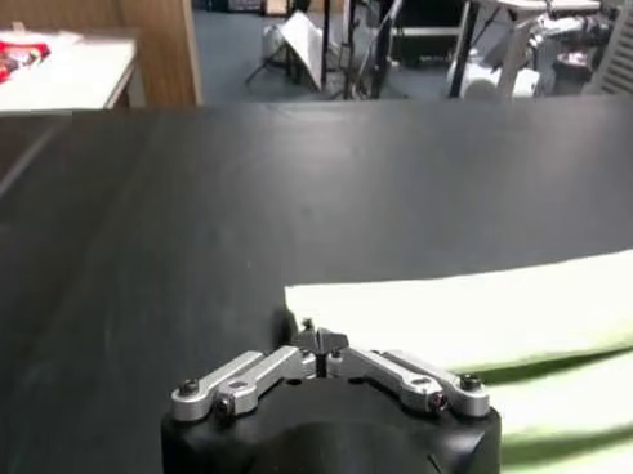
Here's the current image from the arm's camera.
How far is the shirt @ x=506, y=316 from pixel x=308, y=210?
1: 0.187 m
2: 0.844 m
3: 0.309 m
4: 0.511 m
1

How far is pixel x=562, y=369 from pixel x=605, y=365?
1: 0.044 m
2: 0.085 m
3: 0.023 m
3

How far is pixel x=362, y=199 from pixel x=547, y=375?
1: 0.364 m
2: 0.213 m
2

How far is pixel x=286, y=269 from pixel x=178, y=233?
1: 0.103 m
2: 0.192 m
1

distance from camera to the shirt @ x=506, y=316?
1: 0.484 m
2: 0.280 m
2

What's the depth of pixel x=308, y=210 in this frame?
1: 0.099 m
2: 0.390 m
3: 0.197 m
2

Is the gap between the camera and pixel x=178, y=233 smaller than 0.2 m?
1: No
2: Yes
1

Is pixel x=562, y=369 more in the foreground than pixel x=362, y=199?
1: Yes
2: No
1

